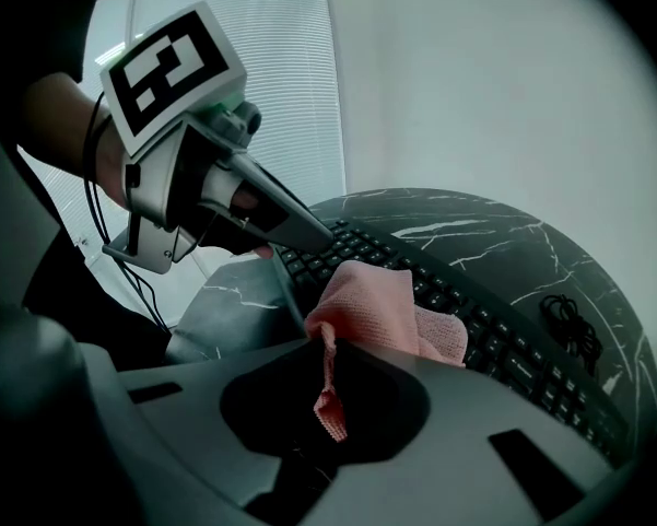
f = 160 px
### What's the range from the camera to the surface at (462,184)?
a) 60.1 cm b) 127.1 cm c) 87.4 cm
a) 60.1 cm

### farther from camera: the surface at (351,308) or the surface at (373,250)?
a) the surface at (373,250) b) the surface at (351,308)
a) the surface at (373,250)

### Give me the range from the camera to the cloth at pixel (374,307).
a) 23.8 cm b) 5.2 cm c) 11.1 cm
c) 11.1 cm

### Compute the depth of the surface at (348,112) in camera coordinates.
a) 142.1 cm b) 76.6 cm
b) 76.6 cm

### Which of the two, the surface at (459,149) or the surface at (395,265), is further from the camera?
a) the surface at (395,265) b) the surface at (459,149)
b) the surface at (459,149)

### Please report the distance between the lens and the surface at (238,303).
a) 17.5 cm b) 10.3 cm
a) 17.5 cm

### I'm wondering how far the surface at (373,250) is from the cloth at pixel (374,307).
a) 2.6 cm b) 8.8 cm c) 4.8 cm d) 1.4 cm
b) 8.8 cm

